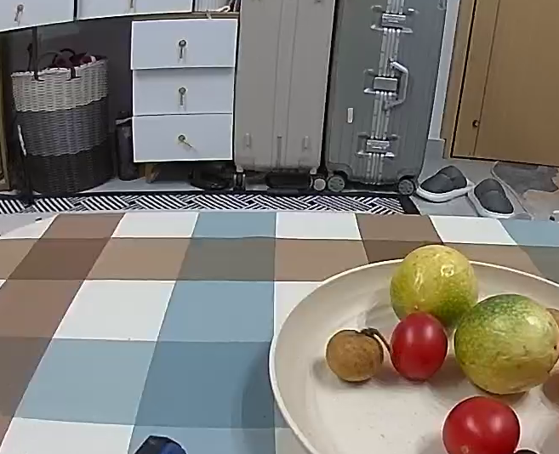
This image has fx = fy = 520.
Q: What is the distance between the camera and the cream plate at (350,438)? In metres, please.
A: 0.236 m
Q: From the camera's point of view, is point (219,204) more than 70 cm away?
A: Yes
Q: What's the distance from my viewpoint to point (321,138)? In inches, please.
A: 72.6 in
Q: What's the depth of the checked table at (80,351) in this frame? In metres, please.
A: 0.303 m
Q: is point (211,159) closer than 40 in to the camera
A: No
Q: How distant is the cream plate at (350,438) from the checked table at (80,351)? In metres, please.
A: 0.174 m
